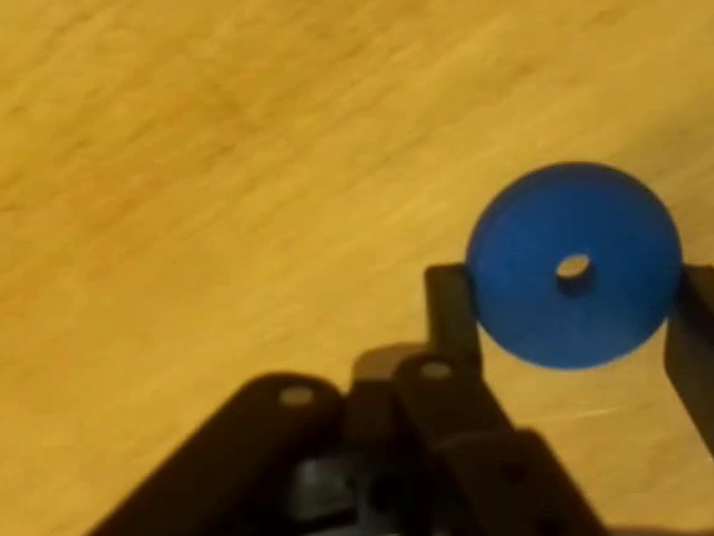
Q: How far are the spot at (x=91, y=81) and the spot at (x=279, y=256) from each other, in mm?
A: 67
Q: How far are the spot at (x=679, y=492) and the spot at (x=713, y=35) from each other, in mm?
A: 141
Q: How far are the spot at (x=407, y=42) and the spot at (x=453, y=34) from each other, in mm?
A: 11
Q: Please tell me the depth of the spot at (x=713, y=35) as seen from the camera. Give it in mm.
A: 217
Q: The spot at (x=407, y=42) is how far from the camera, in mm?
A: 226
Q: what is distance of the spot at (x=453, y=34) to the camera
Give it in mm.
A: 224
